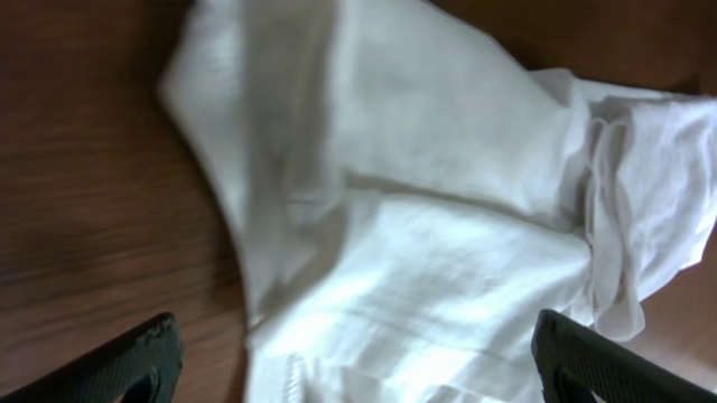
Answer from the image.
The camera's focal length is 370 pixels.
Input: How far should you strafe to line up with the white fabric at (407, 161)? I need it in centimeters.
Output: right: 2.1 centimeters
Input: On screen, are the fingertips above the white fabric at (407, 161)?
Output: no
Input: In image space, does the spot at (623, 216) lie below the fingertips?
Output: no
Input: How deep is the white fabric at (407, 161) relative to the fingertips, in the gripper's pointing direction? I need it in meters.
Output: 0.078 meters
